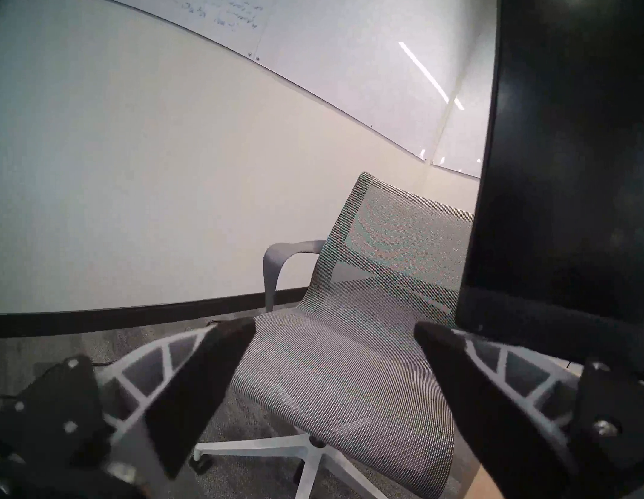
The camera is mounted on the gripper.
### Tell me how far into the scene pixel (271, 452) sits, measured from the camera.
About 0.782 m from the camera.

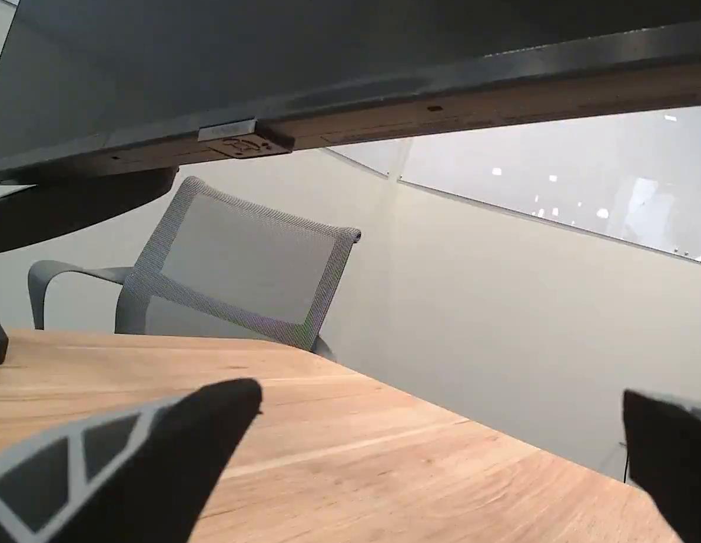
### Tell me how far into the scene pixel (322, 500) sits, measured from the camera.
About 0.429 m from the camera.

